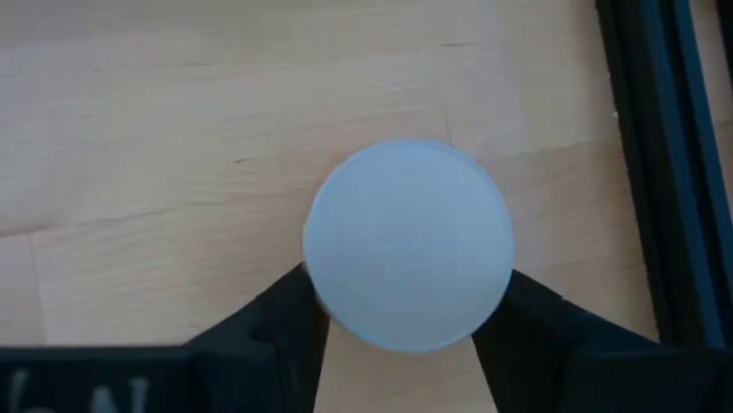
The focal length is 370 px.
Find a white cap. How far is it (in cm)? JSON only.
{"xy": [408, 240], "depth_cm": 7.5}
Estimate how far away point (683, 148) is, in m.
0.135
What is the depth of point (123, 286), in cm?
13.5
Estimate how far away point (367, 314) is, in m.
0.074
